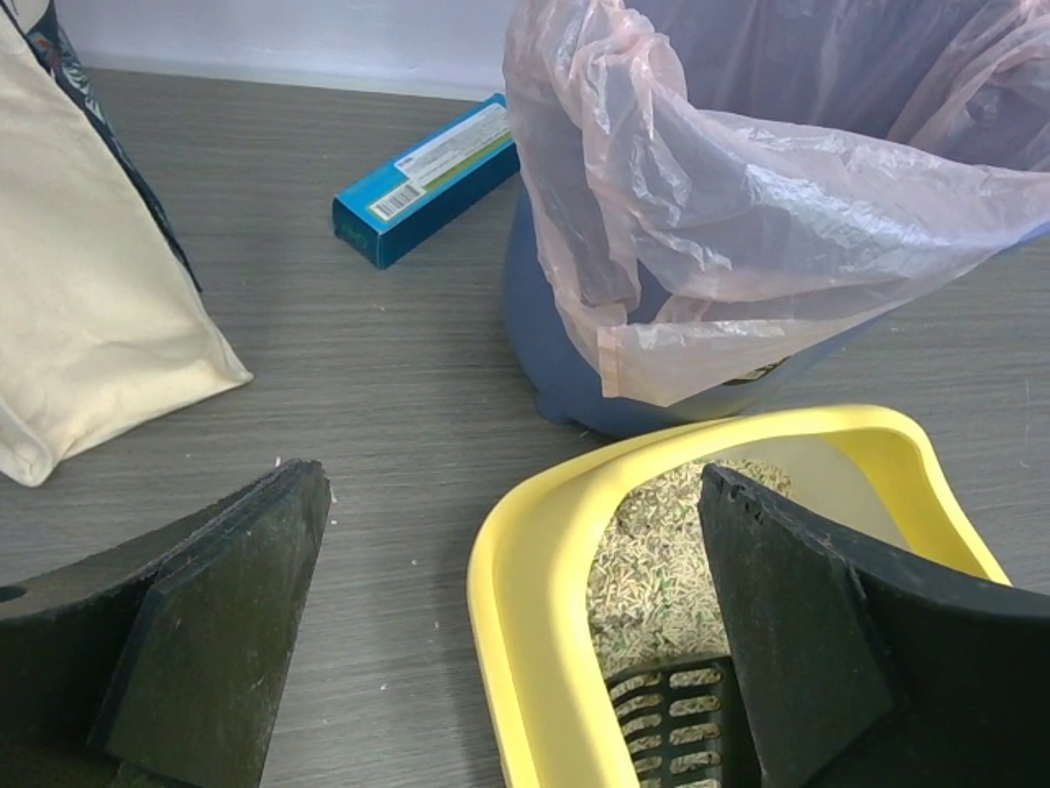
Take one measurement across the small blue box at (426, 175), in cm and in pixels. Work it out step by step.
True size ≈ 6.0 cm
Opposite edges: (410, 150), (454, 217)
Apparent size = sqrt((454 - 410)^2 + (217 - 150)^2) = 80 px
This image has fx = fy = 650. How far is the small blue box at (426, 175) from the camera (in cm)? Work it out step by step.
Depth = focal length * true size / apparent size = 650 * 6.0 / 80 = 48.8 cm
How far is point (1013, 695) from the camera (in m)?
0.06
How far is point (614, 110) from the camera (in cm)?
21.0
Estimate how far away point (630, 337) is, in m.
0.25
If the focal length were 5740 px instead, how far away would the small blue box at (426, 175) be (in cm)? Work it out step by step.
Depth = focal length * true size / apparent size = 5740 * 6.0 / 80 = 430.5 cm
